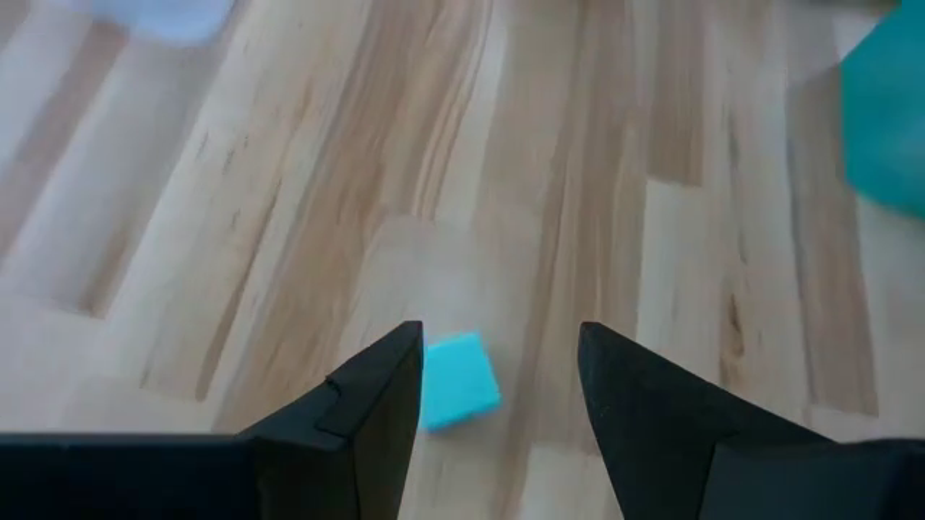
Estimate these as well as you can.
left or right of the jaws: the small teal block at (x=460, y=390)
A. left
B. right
A. left

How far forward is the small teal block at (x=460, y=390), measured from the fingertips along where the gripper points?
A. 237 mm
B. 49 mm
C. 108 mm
B. 49 mm

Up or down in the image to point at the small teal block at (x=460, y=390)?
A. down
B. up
A. down

